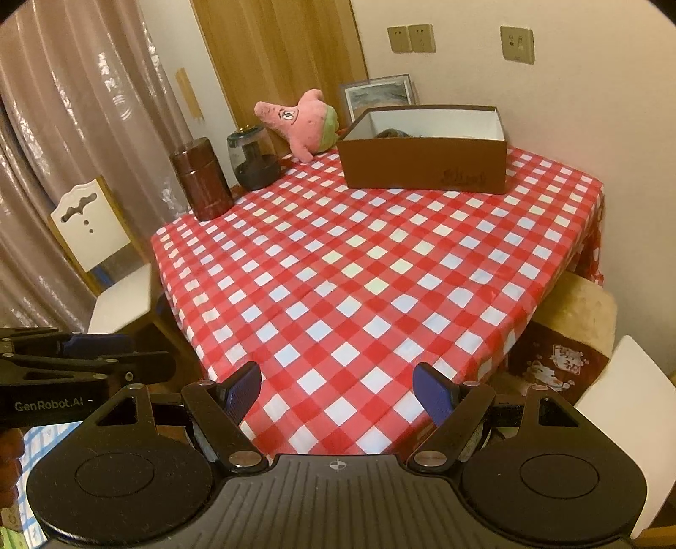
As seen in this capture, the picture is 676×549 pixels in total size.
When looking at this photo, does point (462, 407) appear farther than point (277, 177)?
No

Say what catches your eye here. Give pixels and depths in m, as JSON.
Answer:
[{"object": "brown box", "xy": [423, 165], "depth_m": 0.566}]

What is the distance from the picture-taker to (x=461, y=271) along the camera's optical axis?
438 millimetres

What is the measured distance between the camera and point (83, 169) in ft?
3.560

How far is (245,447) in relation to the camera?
0.199 feet

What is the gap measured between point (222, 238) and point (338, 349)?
0.411 m

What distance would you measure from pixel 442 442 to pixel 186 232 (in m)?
0.795

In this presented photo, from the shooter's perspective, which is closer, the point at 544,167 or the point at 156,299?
the point at 544,167

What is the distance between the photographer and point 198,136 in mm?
1208

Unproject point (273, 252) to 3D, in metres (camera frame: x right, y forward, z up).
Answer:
(-0.119, 0.575, 0.074)

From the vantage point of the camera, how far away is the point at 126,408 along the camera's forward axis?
0.071 meters

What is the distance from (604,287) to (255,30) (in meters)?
1.204

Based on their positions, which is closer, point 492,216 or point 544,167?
point 492,216

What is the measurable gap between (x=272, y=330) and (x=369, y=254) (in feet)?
0.652

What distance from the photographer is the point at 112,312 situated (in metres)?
1.176

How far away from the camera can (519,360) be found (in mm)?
675

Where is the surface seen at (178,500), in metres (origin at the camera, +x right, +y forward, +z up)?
(-0.028, 0.041, -0.036)

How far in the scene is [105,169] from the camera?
3.876 ft
